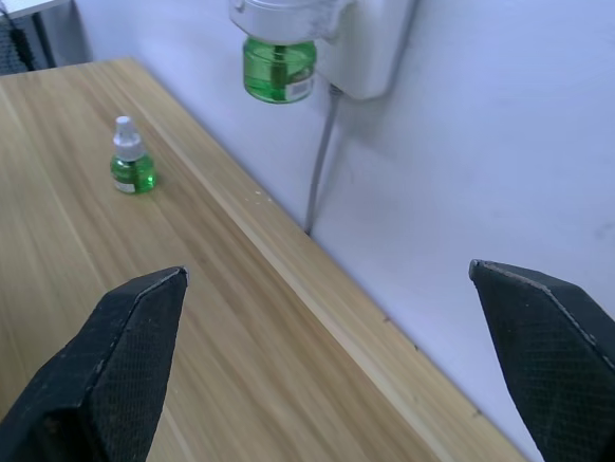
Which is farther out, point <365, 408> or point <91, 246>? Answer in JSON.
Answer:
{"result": "point <91, 246>"}
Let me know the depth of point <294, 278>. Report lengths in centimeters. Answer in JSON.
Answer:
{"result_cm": 39.5}
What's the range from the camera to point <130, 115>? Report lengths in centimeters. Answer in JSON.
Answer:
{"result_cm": 56.4}
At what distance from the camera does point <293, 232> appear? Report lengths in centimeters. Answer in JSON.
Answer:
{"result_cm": 43.9}
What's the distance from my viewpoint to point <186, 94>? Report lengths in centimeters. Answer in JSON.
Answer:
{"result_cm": 61.6}
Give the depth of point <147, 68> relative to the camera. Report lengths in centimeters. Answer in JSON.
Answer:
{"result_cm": 71.4}
